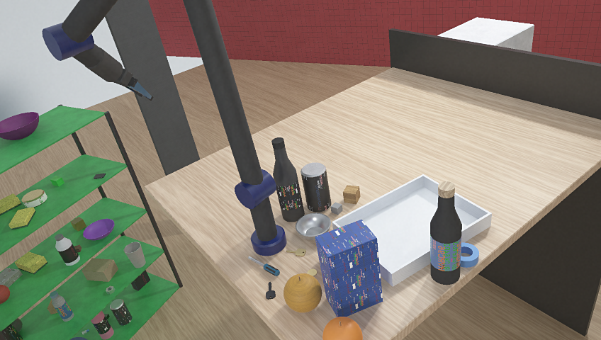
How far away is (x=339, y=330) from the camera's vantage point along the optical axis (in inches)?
32.04

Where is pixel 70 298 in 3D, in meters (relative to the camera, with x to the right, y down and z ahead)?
(-1.038, 0.580, 2.059)

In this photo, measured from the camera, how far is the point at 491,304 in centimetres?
197.8

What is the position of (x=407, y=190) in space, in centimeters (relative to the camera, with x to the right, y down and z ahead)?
(28.3, 5.3, 120.4)

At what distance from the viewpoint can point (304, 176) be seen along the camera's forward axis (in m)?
1.159

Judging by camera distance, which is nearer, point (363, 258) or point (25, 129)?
point (363, 258)

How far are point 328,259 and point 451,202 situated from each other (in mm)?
252

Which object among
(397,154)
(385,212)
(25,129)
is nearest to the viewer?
(385,212)

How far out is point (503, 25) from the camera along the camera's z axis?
6.885 ft

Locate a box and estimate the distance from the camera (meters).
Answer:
(350, 268), 0.855 meters

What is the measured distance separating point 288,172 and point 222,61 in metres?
0.349

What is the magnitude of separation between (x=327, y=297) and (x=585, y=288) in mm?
1254

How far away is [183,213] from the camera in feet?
4.299

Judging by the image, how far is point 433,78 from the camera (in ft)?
5.960

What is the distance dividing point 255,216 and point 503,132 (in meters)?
0.832

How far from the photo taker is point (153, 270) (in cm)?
251.5

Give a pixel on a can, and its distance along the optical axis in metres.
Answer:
(316, 187), 1.165 metres

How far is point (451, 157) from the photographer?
1331 mm

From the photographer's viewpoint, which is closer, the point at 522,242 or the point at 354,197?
the point at 354,197

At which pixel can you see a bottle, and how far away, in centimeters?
(446, 238), 87.7 centimeters

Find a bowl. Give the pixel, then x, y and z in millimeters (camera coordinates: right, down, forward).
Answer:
(312,225), at (32, 142, 1163)
